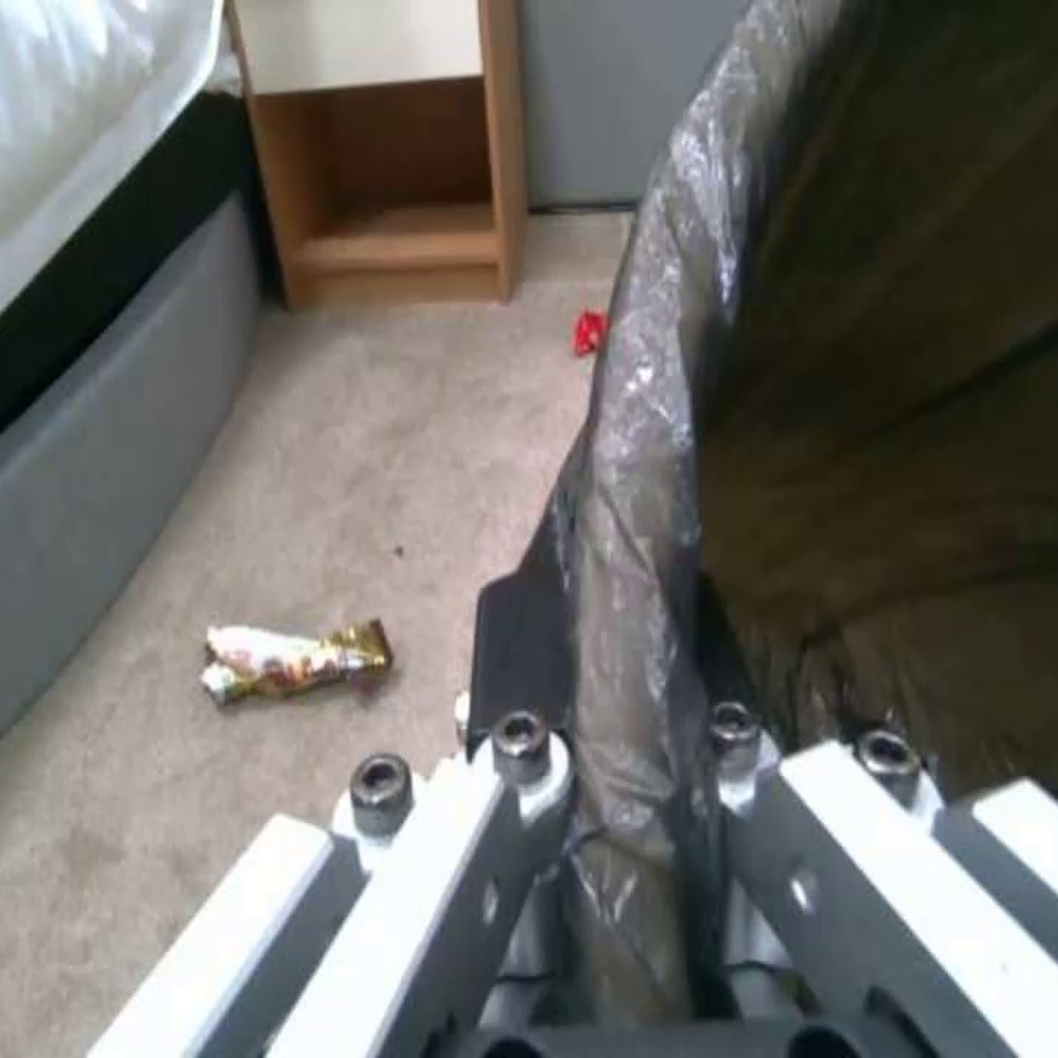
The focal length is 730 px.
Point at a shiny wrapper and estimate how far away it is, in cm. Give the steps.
Location: (253, 659)
Endpoints: (207, 666), (390, 659)
Size in pixels = √((390 - 207)² + (666 - 659)²) = 183 px
Actual size ≈ 18.2 cm
Distance = focal length · actual size / size in pixels = 730 · 18.2 / 183 = 72.6 cm
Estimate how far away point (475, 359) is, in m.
1.159
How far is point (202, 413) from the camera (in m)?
1.014
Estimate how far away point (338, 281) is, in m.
1.311
